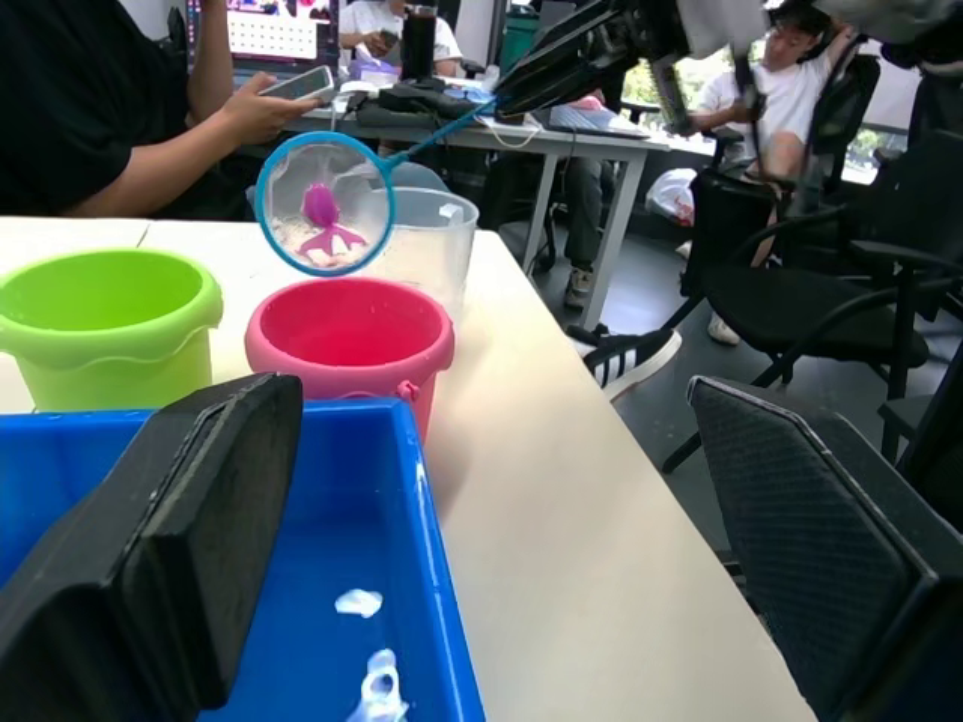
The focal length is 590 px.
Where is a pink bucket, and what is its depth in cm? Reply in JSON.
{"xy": [355, 337], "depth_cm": 34.8}
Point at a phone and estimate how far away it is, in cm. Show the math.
Position in the image: (316, 83)
Endpoints: (276, 84), (334, 84)
Size in pixels = 334 - 276 = 58 px
Real size: about 9.4 cm
Distance = focal length * real size / size in pixels = 590 * 9.4 / 58 = 95.6 cm
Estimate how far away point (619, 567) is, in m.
0.308
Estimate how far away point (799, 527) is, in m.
0.070
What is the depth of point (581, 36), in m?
0.281
